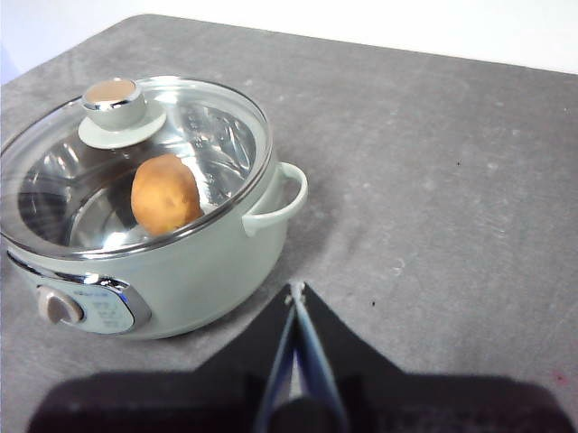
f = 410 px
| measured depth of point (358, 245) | 43.9 centimeters. |
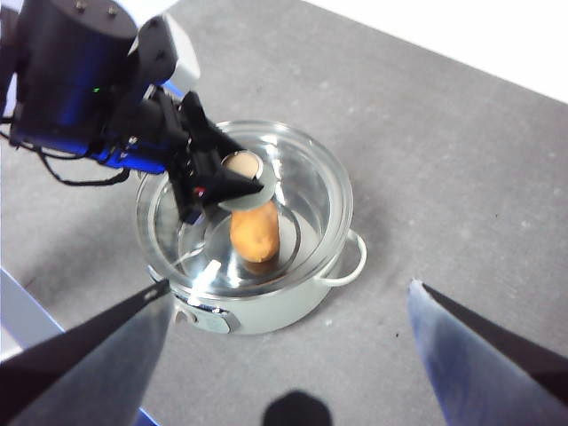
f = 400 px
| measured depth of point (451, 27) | 73.2 centimeters. |
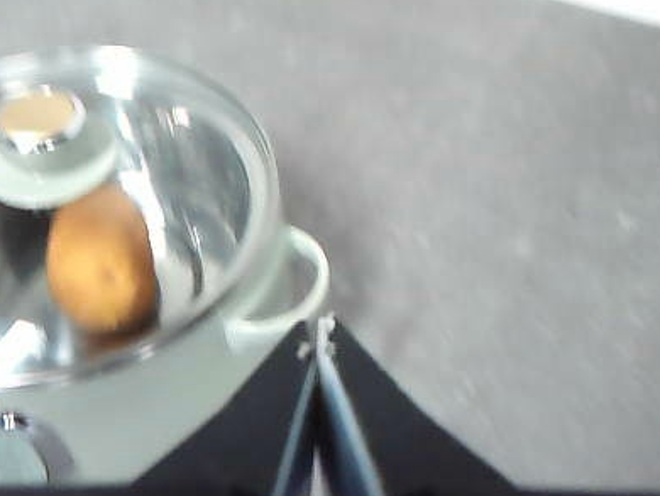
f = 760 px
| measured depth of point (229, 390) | 42.9 centimeters. |
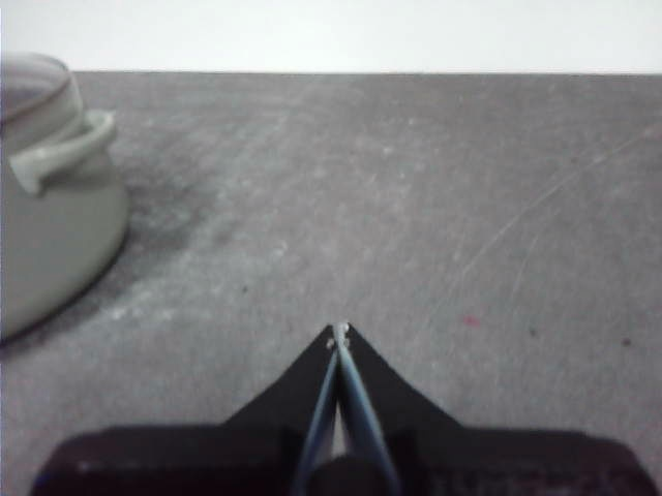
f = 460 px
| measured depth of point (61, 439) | 25.1 centimeters. |
